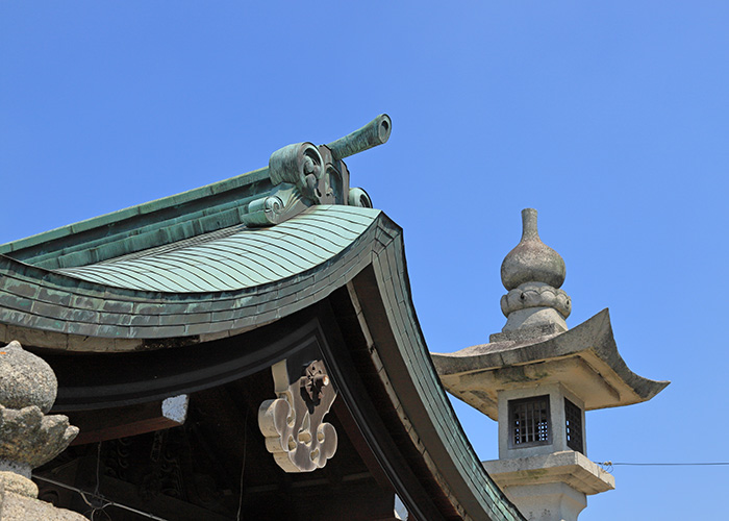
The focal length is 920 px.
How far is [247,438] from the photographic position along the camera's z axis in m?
6.63

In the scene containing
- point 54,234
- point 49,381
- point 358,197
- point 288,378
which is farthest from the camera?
point 54,234

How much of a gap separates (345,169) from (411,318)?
1571mm

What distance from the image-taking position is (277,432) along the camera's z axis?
15.6 ft

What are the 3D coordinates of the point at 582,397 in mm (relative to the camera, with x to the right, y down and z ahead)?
(3363, 2111, 14117)

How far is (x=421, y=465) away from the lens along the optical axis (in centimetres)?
614

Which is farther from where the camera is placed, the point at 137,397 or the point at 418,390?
the point at 418,390

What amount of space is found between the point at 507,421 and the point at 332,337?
858cm

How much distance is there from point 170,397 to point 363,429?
1709 mm

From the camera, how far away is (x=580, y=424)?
1377cm

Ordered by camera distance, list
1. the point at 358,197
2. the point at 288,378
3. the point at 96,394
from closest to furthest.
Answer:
1. the point at 96,394
2. the point at 288,378
3. the point at 358,197

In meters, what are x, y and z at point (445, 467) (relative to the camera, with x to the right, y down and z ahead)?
(0.54, 1.38, 6.14)

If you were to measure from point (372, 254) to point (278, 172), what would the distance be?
135 centimetres

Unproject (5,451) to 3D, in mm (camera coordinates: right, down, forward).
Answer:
(-1252, 667, 3195)

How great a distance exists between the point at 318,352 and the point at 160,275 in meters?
1.09

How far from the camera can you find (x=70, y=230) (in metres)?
8.21

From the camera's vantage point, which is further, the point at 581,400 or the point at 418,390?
the point at 581,400

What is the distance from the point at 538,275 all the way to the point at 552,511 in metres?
3.83

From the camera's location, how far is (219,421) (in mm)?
6566

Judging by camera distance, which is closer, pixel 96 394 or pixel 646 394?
pixel 96 394

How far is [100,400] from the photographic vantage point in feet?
13.0

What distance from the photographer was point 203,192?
7.45 m

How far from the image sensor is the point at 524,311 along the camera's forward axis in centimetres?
1456
